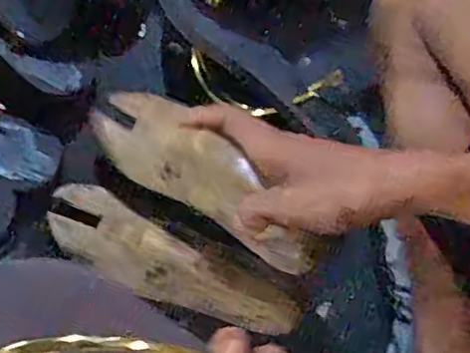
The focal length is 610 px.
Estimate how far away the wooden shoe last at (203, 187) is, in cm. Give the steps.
Edge pixels: (94, 109), (317, 244)
True size ≈ 20.0 cm
Size in the image = √((317 - 94)² + (244 - 109)²) = 261 px
Distance from the camera = focal length · true size / size in the image = 610 · 20.0 / 261 = 46.7 cm
